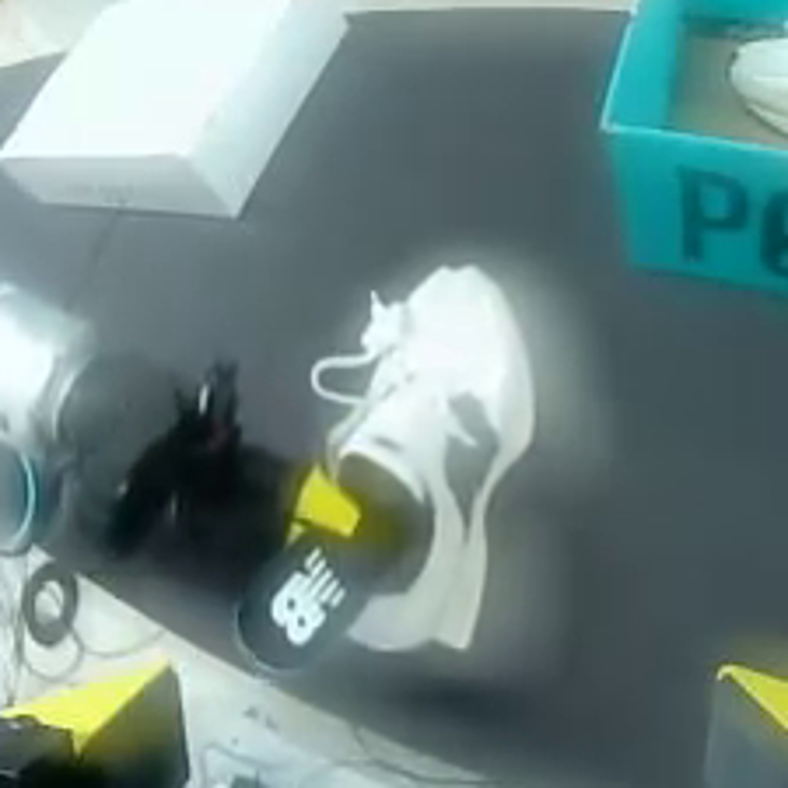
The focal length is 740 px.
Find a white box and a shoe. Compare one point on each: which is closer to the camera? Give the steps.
White box: pixel (166, 113), depth ≈ 67.8 cm
Shoe: pixel (436, 422), depth ≈ 47.4 cm
Comparison: 47.4 < 67.8
Closer to the camera: shoe
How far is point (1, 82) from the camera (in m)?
1.080
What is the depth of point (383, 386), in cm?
49.0
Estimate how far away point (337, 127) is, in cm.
72.4
